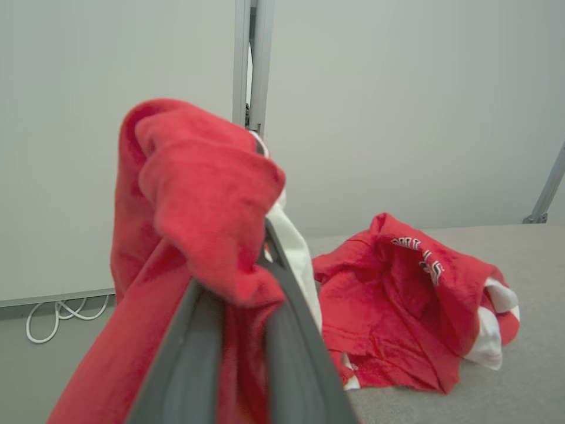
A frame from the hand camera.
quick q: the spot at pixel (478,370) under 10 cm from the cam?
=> no
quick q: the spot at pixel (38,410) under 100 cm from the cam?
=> yes
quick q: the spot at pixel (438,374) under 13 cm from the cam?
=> no
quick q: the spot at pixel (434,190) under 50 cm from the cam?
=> no
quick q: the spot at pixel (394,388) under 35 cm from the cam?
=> yes
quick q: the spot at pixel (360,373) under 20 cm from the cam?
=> no
